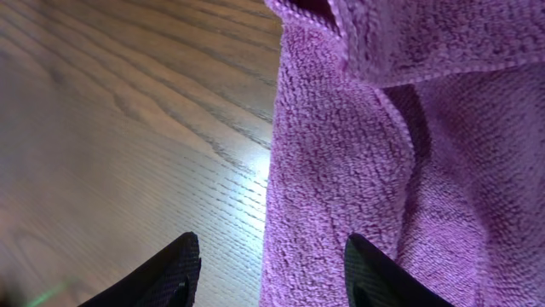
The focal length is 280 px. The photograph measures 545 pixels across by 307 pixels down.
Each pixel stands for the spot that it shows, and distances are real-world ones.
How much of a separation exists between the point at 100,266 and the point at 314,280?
225 mm

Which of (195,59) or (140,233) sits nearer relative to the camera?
(195,59)

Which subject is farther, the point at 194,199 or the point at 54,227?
the point at 54,227

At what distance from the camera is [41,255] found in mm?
313

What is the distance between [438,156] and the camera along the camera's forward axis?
0.11 metres

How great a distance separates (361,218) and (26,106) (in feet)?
1.02

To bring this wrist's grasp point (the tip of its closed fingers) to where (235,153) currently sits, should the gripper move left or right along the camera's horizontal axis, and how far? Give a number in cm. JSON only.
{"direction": "left", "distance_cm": 2.0}

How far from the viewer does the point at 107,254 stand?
0.821 feet

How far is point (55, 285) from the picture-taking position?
0.31 meters

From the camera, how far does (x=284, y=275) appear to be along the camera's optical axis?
0.14 metres

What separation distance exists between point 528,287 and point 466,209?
3.2 cm

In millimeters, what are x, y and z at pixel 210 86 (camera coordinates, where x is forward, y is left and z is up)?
(161, 34, 38)

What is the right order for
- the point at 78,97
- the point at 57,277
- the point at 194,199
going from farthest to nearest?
the point at 57,277, the point at 78,97, the point at 194,199

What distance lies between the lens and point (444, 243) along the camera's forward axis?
11.6 centimetres

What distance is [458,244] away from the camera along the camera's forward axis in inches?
4.46

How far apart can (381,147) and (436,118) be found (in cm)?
2.3

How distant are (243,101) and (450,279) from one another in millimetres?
131

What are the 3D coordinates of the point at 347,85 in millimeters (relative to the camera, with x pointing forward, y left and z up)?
(114, -32, 27)

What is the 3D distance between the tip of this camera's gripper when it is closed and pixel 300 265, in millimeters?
52

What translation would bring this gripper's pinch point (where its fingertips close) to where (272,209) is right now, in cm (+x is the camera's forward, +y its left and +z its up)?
(4.9, -0.2, 0.5)

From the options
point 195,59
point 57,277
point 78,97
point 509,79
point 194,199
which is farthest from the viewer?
point 57,277

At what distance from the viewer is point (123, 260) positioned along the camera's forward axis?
0.788 feet

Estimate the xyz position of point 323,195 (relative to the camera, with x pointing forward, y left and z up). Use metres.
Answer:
(0.131, -0.025, -0.021)

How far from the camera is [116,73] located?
19.5cm

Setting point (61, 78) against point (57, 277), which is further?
point (57, 277)

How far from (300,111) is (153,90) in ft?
0.35

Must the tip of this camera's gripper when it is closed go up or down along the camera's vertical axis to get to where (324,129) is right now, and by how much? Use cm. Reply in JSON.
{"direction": "up", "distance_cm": 4.5}
